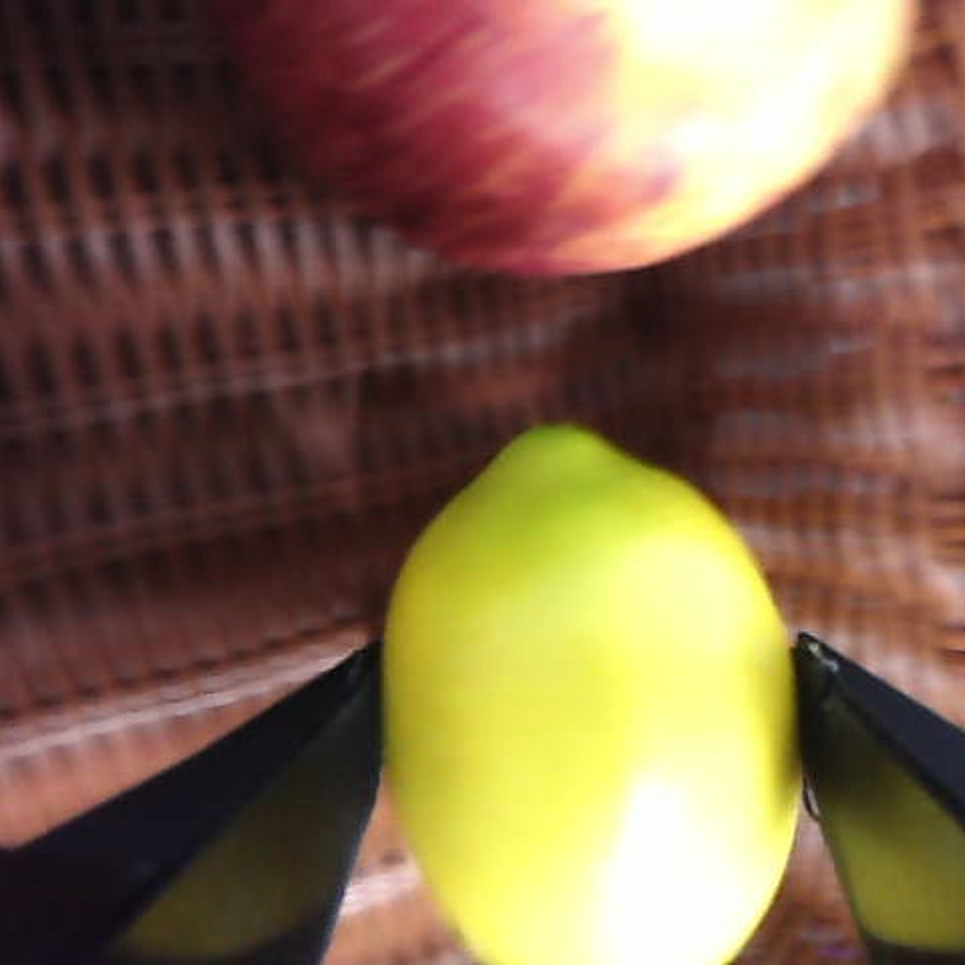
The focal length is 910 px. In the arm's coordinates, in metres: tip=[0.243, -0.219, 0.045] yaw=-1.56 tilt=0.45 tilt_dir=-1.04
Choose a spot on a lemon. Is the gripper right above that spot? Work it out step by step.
Lemon: pixel (588, 704)
Where the gripper would land: (591, 668)
Error right in the picture ≈ -0.012 m
Error up in the picture ≈ 0.007 m (measured parallel to the ground, though from here the point appears below the landing spot)
Picture right, in the arm's axes = (cos(yaw), sin(yaw)) = (cos(-1.56), sin(-1.56)) = (0.011, -1.000)
Picture up, in the arm's axes = (-sin(yaw), cos(yaw)) = (1.000, 0.011)
Move = error right × picture right + error up × picture up = -0.012 × (0.011, -1.000) + 0.007 × (1.000, 0.011) = (0.007, 0.012) m
Target = tip + move = (0.243, -0.219) + (0.007, 0.012) = (0.250, -0.207) m
Distance to move = √(0.007² + 0.012²) = 0.014 m
Lined up (within 0.02 m)? 0.014 < 0.02, so yes
